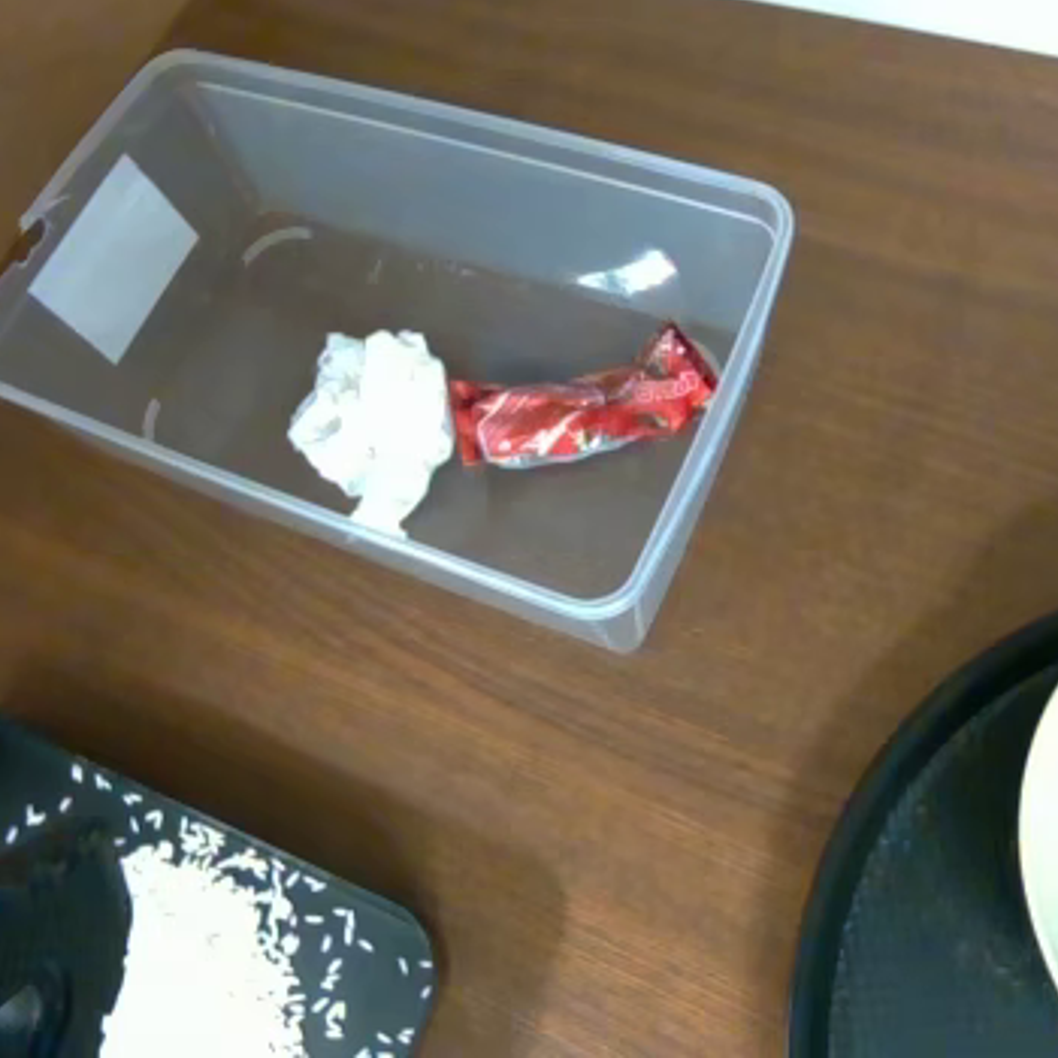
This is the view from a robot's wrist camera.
To place the white tissue at the round tray at (920,968), the robot would have to move it horizontally to the right in the image.
For the round tray at (920,968) to end up where the red wrapper at (563,421) is, the camera-frame move is 5 inches left, 8 inches up and 3 inches forward.
the on-screen vertical direction for getting the round tray at (920,968) to the white tissue is up
